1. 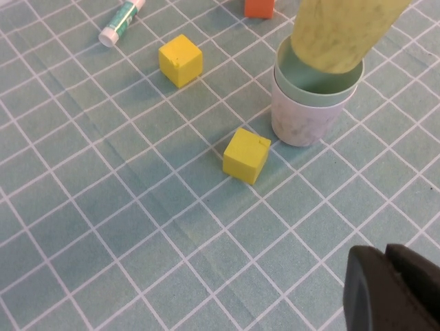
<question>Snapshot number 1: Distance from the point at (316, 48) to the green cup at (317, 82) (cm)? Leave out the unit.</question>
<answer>5.6</answer>
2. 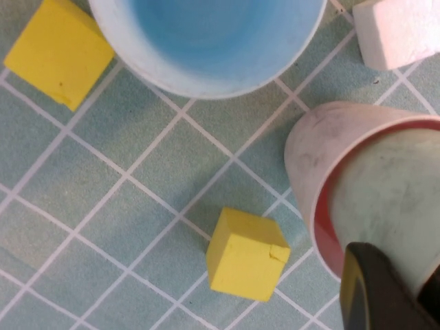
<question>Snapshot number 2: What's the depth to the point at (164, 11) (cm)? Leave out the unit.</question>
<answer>21.7</answer>
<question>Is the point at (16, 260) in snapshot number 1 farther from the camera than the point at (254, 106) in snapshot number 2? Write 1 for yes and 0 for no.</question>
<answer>1</answer>
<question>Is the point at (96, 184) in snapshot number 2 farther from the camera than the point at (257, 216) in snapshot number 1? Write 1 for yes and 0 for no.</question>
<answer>0</answer>
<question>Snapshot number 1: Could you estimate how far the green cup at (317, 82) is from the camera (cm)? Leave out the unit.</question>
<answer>36.5</answer>
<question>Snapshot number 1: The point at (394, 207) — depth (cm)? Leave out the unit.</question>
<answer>41.0</answer>
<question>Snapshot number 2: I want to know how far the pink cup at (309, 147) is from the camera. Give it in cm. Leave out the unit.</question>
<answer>18.7</answer>
